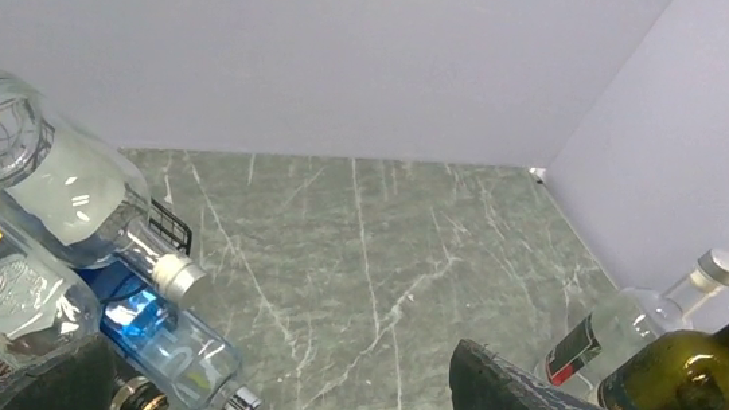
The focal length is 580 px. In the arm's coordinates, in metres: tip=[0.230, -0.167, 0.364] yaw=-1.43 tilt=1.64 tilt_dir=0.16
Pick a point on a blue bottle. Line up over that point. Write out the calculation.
Blue bottle: at (180, 352)
Spot straight below the gripper: below the picture
Gap right in the picture: about -0.010 m
Gap up in the picture: about 0.185 m
Picture right, in the arm's axes = (cos(yaw), sin(yaw)) = (cos(-1.43), sin(-1.43)) = (0.140, -0.990)
Picture up, in the arm's axes = (-sin(yaw), cos(yaw)) = (0.990, 0.140)
Move = gap right * picture right + gap up * picture up = -0.010 * (0.140, -0.990) + 0.185 * (0.990, 0.140) = (0.182, 0.036) m
Target = tip + move = (0.230, -0.167) + (0.182, 0.036) = (0.412, -0.131) m
Length of the move = sqrt(0.182^2 + 0.036^2) = 0.186 m
Lined up to begin with (within 0.02 m)? 0.186 >= 0.02, so no
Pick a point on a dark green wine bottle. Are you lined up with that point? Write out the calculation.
Dark green wine bottle: at (675, 389)
Spot straight below the gripper: below the picture
Gap right in the picture: about 0.360 m
Gap up in the picture: about 0.155 m
Picture right, in the arm's axes = (cos(yaw), sin(yaw)) = (cos(-1.43), sin(-1.43)) = (0.140, -0.990)
Picture up, in the arm's axes = (-sin(yaw), cos(yaw)) = (0.990, 0.140)
Move = gap right * picture right + gap up * picture up = 0.360 * (0.140, -0.990) + 0.155 * (0.990, 0.140) = (0.204, -0.335) m
Target = tip + move = (0.230, -0.167) + (0.204, -0.335) = (0.434, -0.502) m
Length of the move = sqrt(0.204^2 + (-0.335)^2) = 0.392 m
Lined up (within 0.02 m)? 0.392 >= 0.02, so no
